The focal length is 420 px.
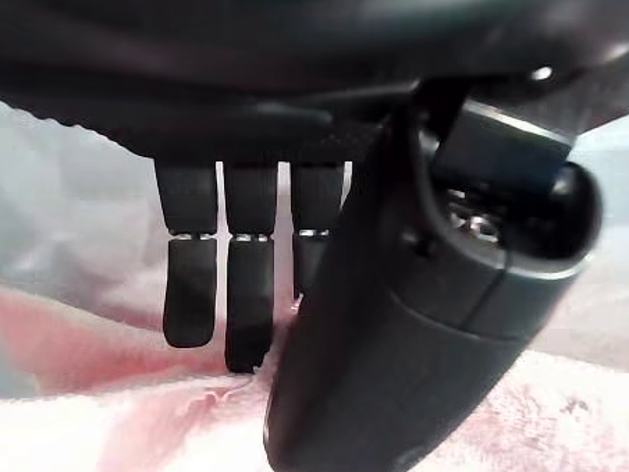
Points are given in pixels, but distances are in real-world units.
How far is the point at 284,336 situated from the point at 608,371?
10.0cm

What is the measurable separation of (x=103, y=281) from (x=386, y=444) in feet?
0.874

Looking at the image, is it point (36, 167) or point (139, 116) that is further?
point (36, 167)

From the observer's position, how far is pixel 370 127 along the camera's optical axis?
0.064m

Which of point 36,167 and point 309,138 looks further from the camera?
point 36,167

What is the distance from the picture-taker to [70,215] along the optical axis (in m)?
0.276

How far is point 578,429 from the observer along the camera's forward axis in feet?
0.411

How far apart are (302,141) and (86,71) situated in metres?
0.030

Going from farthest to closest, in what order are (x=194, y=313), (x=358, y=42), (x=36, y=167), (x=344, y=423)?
(x=36, y=167), (x=194, y=313), (x=344, y=423), (x=358, y=42)

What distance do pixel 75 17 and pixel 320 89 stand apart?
0.087ft

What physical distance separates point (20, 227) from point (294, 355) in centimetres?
30.2

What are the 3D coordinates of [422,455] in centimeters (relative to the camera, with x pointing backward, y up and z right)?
(-6.8, -3.7, 1.8)

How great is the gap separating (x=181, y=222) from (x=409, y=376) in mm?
105

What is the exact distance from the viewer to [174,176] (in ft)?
0.444

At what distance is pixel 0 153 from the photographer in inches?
11.13

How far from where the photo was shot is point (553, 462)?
12.8cm

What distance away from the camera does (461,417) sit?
2.45 inches

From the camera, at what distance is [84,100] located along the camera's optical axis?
0.055 m

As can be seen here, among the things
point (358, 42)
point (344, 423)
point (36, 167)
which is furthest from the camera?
point (36, 167)

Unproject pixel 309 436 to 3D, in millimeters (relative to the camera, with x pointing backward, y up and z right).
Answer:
(-70, -35, -1)

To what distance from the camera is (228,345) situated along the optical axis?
0.144 m

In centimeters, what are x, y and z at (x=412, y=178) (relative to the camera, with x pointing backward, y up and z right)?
(-5.4, 0.7, 1.2)
